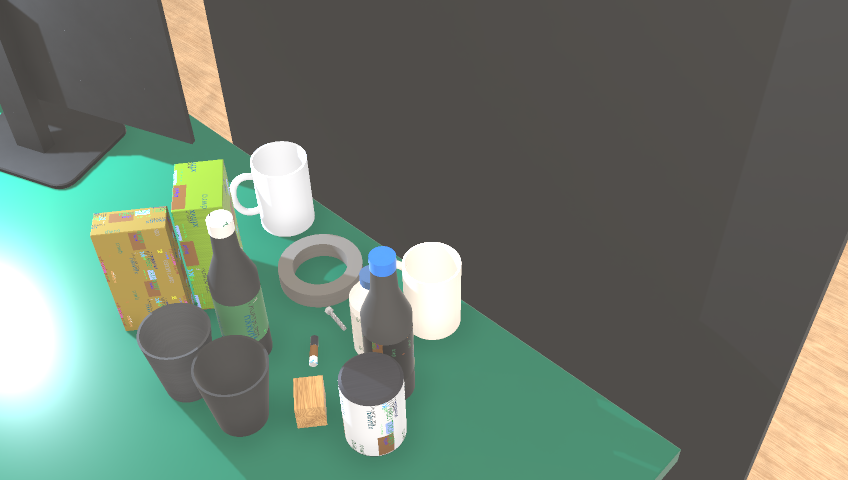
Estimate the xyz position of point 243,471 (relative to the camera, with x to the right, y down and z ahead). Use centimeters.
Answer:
(-20.9, 26.9, 110.8)

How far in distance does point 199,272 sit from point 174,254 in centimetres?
5.9

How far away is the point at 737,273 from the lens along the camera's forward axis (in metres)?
1.347

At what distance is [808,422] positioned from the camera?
2.050 meters

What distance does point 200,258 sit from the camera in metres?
1.215

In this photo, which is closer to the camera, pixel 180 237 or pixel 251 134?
pixel 180 237

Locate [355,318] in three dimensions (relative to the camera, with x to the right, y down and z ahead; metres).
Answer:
(-0.084, 0.096, 1.172)

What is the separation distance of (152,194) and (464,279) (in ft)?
2.187

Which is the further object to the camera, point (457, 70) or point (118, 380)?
point (457, 70)

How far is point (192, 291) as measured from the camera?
130.7 centimetres

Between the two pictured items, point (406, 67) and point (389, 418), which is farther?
point (406, 67)

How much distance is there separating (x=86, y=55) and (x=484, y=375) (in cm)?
71.2

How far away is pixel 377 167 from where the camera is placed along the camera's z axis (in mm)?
1877

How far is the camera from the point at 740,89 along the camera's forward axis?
117.6 cm

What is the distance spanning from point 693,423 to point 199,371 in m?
0.884

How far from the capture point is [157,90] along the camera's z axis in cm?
132.8

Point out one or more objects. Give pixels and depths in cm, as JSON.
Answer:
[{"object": "mug", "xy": [432, 298], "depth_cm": 118.2}, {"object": "cup", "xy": [234, 375], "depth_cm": 115.8}]

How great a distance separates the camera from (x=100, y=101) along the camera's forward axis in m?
1.399
